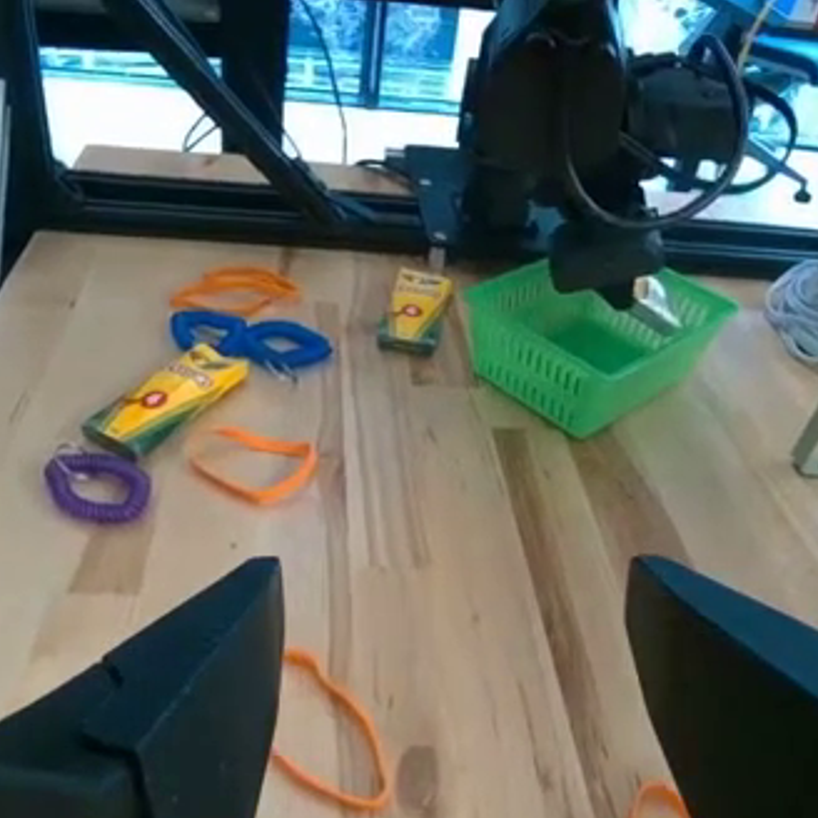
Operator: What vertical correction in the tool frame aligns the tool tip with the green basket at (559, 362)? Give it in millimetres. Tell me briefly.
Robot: Move 61 millimetres down.
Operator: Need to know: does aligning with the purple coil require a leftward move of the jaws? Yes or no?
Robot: Yes.
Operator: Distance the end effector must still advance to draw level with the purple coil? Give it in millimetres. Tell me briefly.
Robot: 281 millimetres from the fingertips.
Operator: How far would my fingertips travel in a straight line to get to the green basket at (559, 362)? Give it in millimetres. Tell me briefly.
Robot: The green basket is 363 millimetres away.
